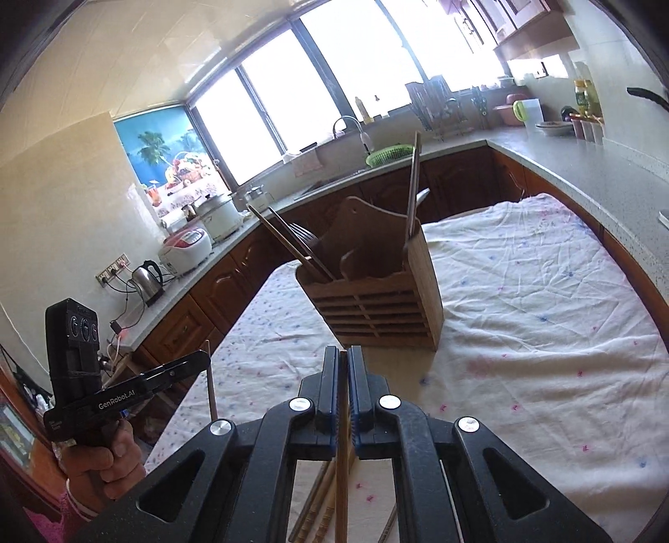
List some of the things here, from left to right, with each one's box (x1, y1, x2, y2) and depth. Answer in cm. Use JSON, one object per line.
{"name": "silver electric kettle", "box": [132, 261, 164, 307], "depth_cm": 117.1}
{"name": "white rice cooker", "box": [158, 227, 212, 277], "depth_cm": 116.5}
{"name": "white rice cooker", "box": [197, 195, 243, 243], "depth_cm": 155.1}
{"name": "metal fork", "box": [289, 223, 318, 246], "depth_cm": 33.7}
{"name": "wooden utensil holder", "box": [296, 198, 444, 350], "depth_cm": 26.8}
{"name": "metal faucet", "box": [332, 115, 374, 155], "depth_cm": 147.9}
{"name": "green plastic basket", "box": [366, 145, 414, 167], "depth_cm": 123.6}

